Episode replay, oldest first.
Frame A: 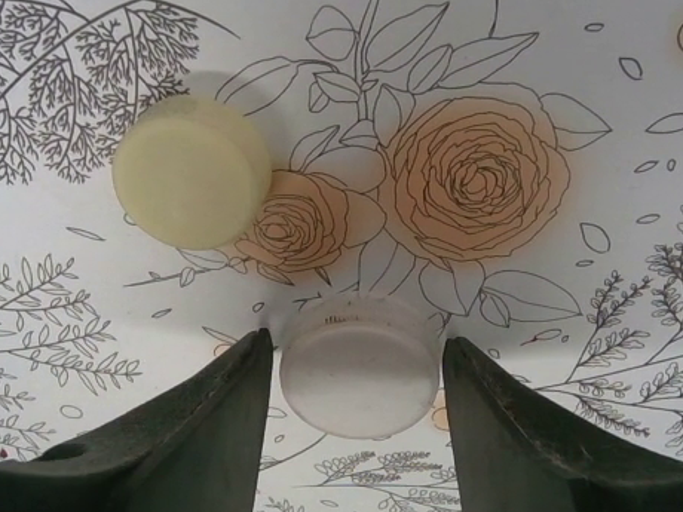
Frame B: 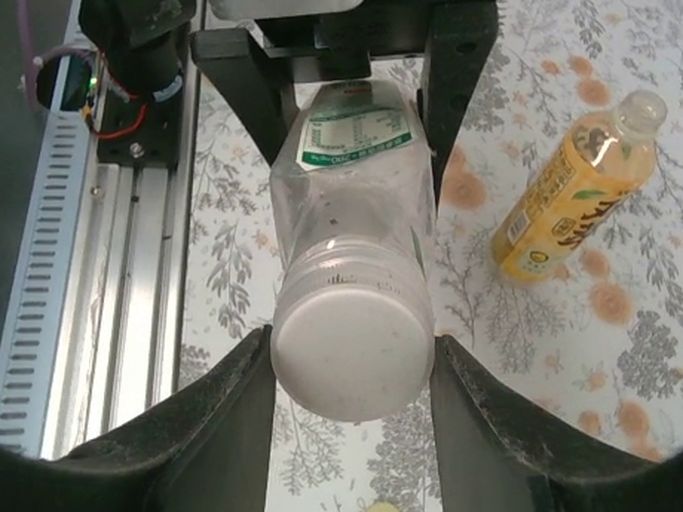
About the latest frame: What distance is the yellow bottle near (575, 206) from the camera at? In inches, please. 16.0
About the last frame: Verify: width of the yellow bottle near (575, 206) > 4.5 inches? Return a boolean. false
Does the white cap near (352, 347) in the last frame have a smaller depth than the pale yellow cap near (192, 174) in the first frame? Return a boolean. false
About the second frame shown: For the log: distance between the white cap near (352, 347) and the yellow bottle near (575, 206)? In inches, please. 12.5
